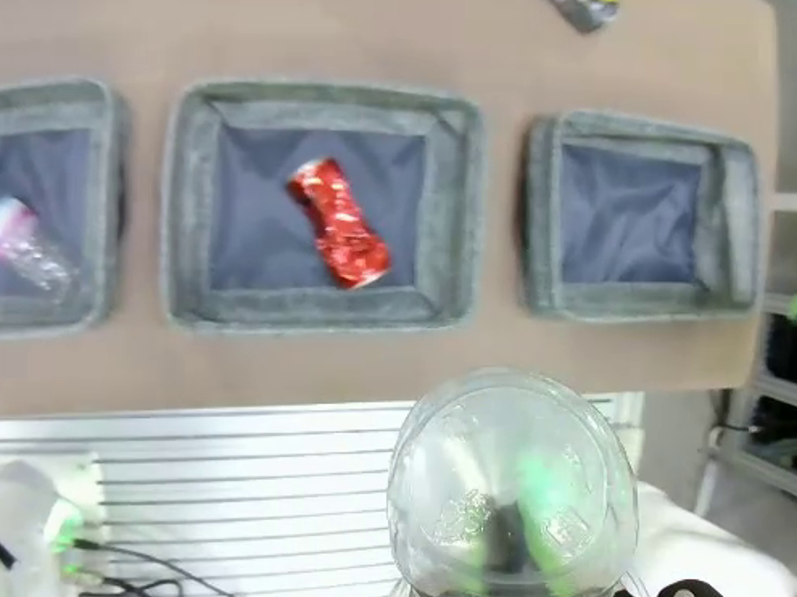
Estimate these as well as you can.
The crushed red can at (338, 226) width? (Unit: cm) approximately 4.6 centimeters
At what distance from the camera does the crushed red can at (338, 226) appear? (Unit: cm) approximately 51.3 centimeters
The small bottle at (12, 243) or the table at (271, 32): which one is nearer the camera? the small bottle
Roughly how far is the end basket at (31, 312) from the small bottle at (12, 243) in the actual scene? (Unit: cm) approximately 8.2 centimeters
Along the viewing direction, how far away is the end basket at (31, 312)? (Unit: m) approximately 0.456 meters
